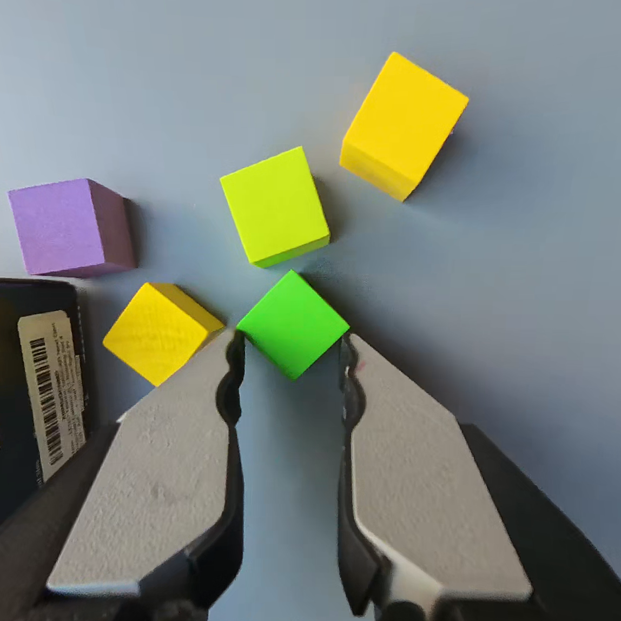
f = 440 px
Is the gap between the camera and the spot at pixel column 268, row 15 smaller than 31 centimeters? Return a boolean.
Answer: true
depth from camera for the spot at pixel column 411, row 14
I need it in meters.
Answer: 0.155 meters or so.
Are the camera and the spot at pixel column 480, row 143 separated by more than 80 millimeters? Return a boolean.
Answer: true
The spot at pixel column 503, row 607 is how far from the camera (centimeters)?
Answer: I'd estimate 5.6 centimeters.
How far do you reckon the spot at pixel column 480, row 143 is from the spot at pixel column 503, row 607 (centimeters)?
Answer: It's about 13.9 centimeters.
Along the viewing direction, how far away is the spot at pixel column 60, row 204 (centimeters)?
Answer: Depth: 13.2 centimeters.
